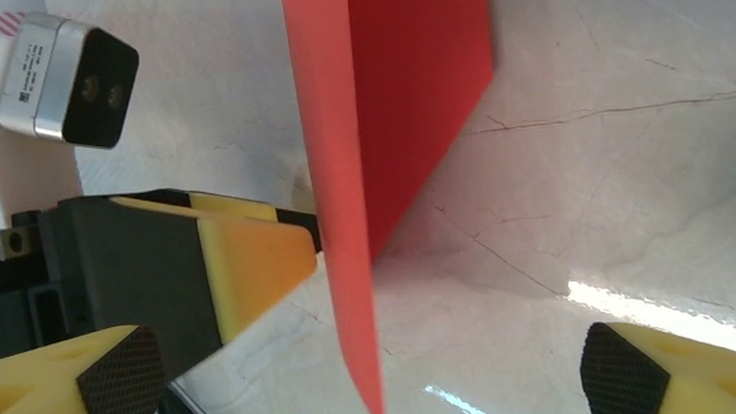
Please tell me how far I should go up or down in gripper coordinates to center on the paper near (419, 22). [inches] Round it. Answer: Up: 2 inches.
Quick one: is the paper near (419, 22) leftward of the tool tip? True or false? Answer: False.
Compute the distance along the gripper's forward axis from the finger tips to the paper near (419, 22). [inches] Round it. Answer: Approx. 3 inches.
